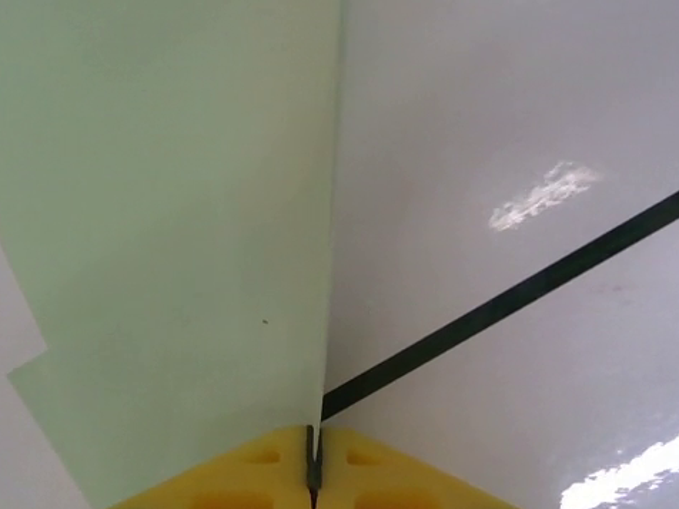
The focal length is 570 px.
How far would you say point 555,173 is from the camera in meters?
0.10

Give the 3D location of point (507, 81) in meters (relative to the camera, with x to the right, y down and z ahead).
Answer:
(0.029, -0.030, 0.099)

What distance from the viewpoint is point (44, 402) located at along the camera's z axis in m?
0.11

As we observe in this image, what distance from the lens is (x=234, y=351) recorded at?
0.10 meters

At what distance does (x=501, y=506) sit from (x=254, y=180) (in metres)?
0.07

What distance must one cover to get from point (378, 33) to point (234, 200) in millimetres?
40

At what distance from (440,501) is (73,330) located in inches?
3.03

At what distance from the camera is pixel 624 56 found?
0.10 m

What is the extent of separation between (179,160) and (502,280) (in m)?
0.06

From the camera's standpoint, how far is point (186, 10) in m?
0.10

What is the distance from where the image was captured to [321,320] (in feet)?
0.34

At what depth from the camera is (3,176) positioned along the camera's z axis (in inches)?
4.32

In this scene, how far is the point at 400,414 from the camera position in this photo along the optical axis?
10.2 cm

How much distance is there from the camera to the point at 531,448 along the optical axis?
0.326 feet

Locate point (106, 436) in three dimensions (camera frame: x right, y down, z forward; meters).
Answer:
(-0.046, 0.036, 0.108)

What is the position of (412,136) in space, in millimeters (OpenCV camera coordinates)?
(13, -21, 101)

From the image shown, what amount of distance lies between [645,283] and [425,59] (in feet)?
0.18

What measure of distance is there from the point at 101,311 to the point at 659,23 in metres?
0.11
